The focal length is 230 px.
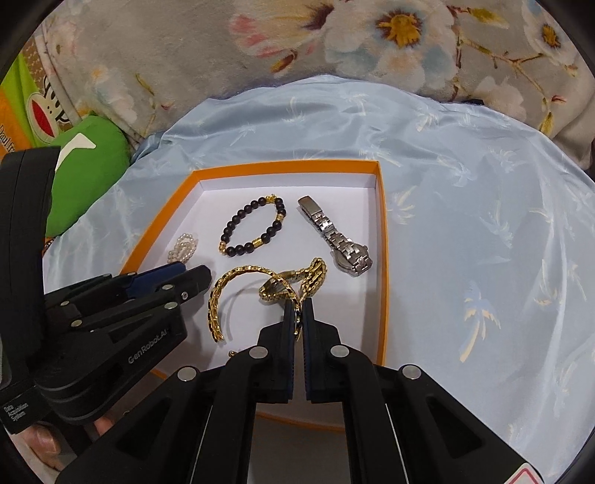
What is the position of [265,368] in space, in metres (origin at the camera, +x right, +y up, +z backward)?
(-0.012, -0.042, -0.074)

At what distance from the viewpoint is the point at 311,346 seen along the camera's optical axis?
8.4cm

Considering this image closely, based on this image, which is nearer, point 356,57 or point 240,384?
point 240,384

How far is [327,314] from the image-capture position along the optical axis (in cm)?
14.4

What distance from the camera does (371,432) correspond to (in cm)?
4.4

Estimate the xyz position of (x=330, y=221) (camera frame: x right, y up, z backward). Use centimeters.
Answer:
(2.5, 2.3, -18.3)

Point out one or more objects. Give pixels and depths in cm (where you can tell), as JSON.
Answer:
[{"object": "dark bead bracelet", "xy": [253, 229]}, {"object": "gold chain watch", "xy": [264, 290]}, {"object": "pearl bracelet", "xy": [183, 248]}, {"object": "orange-rimmed white tray", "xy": [383, 238], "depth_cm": 14.3}, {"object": "blue palm-print cloth", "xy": [483, 242], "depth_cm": 15.1}, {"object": "silver watch", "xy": [340, 238], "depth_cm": 17.1}]

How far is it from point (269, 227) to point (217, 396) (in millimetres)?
149

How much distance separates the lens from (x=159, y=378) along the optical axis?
0.12 m

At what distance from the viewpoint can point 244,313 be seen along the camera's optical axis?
15.4 cm

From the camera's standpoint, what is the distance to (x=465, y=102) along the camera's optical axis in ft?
0.88

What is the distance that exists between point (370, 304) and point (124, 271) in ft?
0.66

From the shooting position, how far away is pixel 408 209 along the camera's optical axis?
18.6 cm

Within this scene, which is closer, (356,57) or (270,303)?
(270,303)

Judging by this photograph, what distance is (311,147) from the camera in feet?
0.88

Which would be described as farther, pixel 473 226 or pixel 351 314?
pixel 473 226

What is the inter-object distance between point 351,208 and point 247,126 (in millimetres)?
227

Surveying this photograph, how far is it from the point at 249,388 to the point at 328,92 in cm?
33.3
